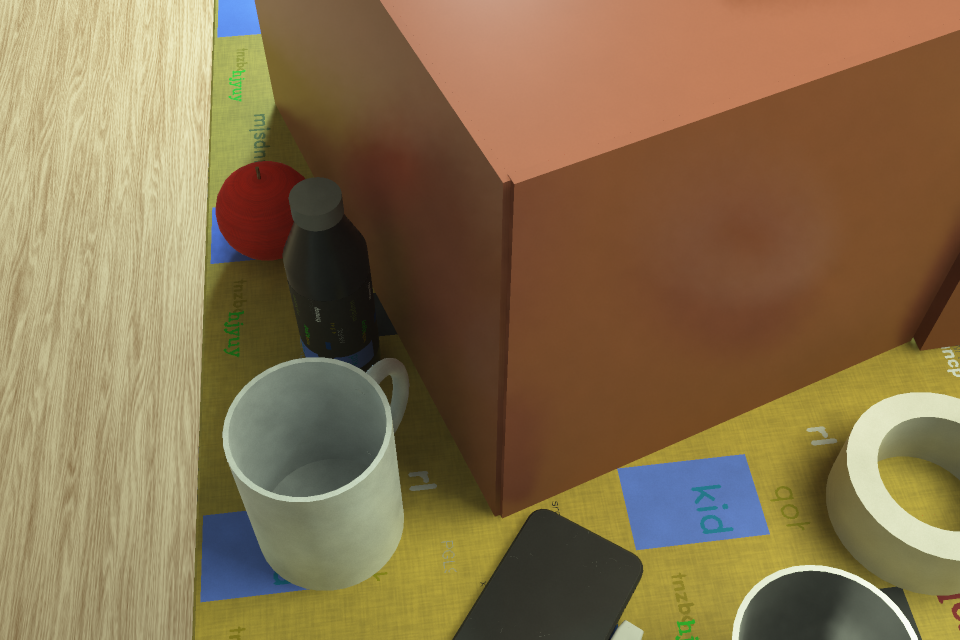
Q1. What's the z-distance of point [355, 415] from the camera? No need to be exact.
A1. Roughly 63 cm

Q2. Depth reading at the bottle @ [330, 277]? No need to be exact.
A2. Roughly 63 cm

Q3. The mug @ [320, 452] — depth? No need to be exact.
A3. Roughly 68 cm

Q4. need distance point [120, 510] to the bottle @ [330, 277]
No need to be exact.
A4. Roughly 92 cm

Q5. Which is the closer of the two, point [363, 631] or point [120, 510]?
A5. Point [363, 631]

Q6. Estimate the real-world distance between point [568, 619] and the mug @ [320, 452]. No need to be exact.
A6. Roughly 18 cm

